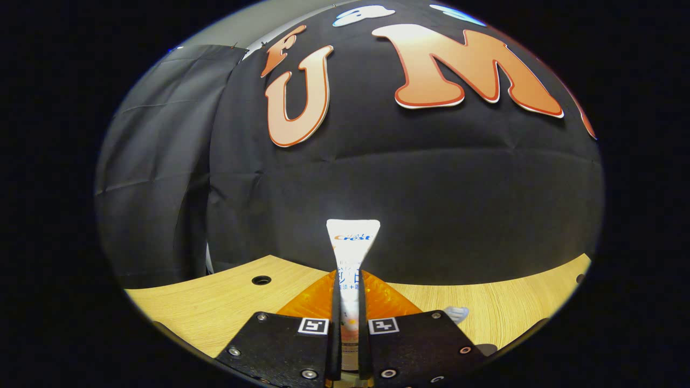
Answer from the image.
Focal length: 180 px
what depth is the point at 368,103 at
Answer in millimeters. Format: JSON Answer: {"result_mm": 286}
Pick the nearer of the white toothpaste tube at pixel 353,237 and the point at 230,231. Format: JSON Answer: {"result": "white toothpaste tube at pixel 353,237"}
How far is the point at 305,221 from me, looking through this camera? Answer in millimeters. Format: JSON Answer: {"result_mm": 401}
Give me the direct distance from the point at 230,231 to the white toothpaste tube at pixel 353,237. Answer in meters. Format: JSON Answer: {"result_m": 0.512}
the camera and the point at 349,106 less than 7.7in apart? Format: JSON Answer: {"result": false}
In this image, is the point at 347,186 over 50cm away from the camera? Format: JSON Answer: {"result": false}
